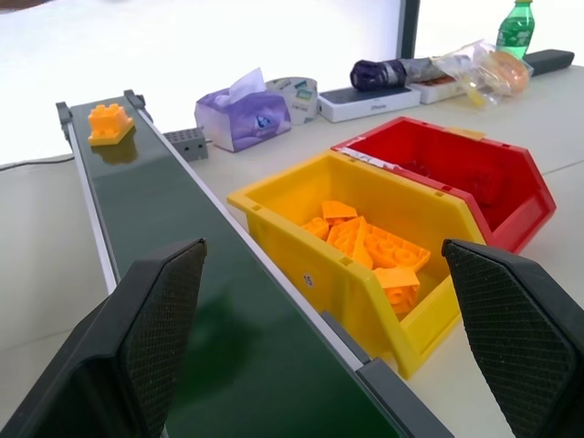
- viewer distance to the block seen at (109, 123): 43 cm
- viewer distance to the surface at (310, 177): 34 cm
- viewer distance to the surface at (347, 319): 24 cm
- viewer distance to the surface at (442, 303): 23 cm
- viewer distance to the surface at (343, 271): 21 cm
